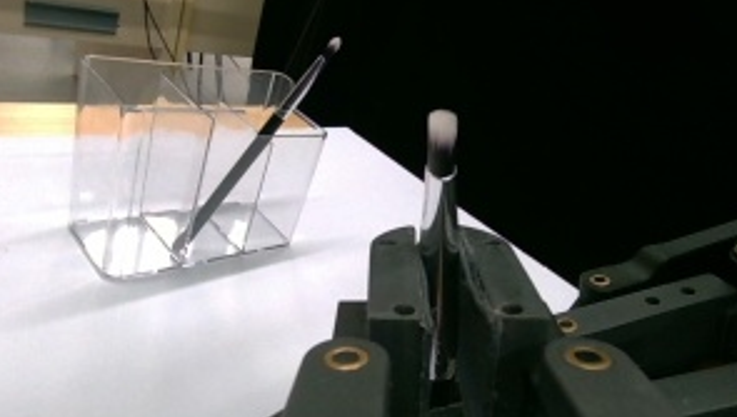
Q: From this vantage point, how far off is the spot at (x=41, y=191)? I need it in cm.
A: Approx. 33.5 centimeters
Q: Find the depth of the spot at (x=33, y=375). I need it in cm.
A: Approx. 22.6 centimeters
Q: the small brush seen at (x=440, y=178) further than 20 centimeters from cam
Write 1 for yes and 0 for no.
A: 0
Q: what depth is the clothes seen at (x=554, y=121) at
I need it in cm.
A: The camera can't see the clothes from here.
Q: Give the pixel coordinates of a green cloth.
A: I don't see any green cloth in this image.
